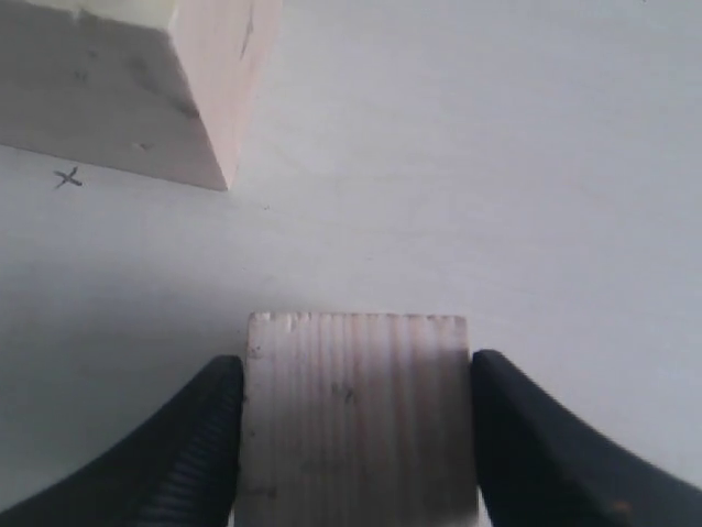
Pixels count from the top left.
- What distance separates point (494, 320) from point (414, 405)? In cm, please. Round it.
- 7 centimetres.
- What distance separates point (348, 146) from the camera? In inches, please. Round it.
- 7 inches.
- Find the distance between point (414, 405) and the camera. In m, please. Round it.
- 0.12 metres.
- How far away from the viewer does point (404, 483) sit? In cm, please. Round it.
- 11 centimetres.
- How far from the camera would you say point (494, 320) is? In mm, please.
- 175 millimetres.
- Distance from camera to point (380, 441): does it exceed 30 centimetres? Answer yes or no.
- No.
